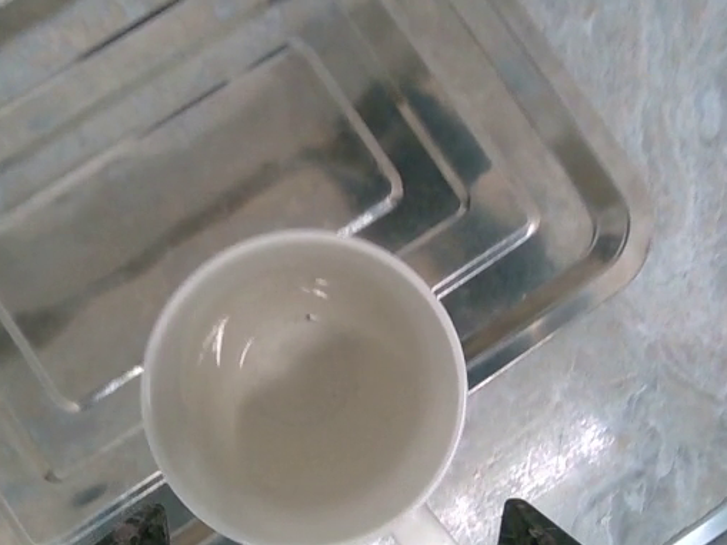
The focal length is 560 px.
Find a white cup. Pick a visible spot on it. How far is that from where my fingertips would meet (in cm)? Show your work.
Where the fingertips would meet: at (333, 532), depth ≈ 9.6 cm
White cup: at (303, 387), depth ≈ 23.8 cm
Ahead = object depth - fingertip depth = 23.8 - 9.6 = 14.2 cm
Right of the fingertips ≈ -1.1 cm
Down from the fingertips ≈ -1.3 cm
Distance = sqrt(ahead^2 + right^2 + down^2) = sqrt(14.2^2 + (-1.1)^2 + (-1.3)^2) = 14.3 cm
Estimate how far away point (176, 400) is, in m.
0.16
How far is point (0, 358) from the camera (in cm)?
23.8
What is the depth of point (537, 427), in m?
0.25
